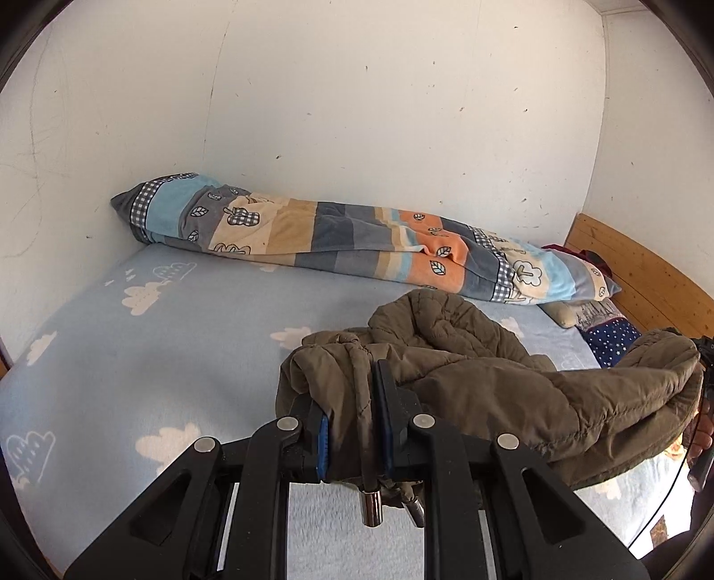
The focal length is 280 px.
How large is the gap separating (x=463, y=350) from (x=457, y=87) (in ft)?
3.646

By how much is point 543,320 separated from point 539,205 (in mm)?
704

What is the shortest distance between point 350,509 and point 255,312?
1.367 ft

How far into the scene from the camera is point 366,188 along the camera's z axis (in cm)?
110.0

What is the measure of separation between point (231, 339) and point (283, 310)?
5.46 inches

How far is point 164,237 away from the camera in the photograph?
671 millimetres

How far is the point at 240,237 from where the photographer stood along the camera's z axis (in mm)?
677

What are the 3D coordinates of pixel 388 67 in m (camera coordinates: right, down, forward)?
(0.134, -0.940, 0.820)

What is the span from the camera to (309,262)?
73.8cm

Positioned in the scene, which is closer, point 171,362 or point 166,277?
point 171,362

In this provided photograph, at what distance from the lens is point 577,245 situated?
111.7cm

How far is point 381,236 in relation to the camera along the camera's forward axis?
766 millimetres

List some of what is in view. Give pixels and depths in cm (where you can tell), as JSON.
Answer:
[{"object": "light blue bed sheet", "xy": [156, 357], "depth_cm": 37.2}, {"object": "rolled patchwork blanket", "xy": [357, 246], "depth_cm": 73.5}, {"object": "brown quilted jacket", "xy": [469, 375]}, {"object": "wooden headboard", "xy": [643, 277]}]

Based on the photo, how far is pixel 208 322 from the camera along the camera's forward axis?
48.4 centimetres

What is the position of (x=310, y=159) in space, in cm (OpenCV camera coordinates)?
(-18.8, -57.7, 102.9)

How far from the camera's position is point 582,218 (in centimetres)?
108.2

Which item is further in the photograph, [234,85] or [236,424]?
[234,85]

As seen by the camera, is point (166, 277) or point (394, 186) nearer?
point (166, 277)
